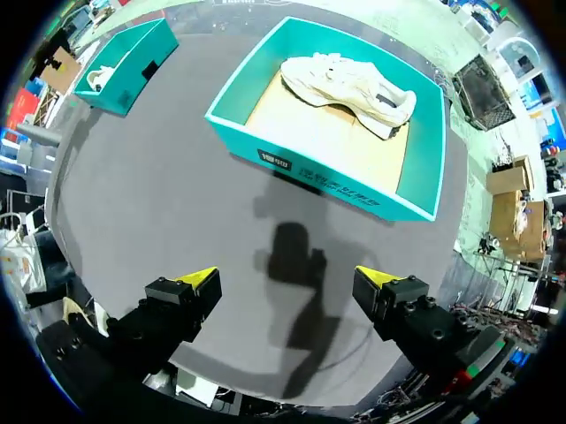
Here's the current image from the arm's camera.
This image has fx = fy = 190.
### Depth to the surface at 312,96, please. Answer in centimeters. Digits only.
33.6

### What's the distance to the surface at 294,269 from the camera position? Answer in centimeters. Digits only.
34.8

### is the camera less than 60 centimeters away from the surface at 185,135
Yes.

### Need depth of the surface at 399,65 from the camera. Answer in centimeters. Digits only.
25.5

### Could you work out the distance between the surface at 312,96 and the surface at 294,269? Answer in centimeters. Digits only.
34.8

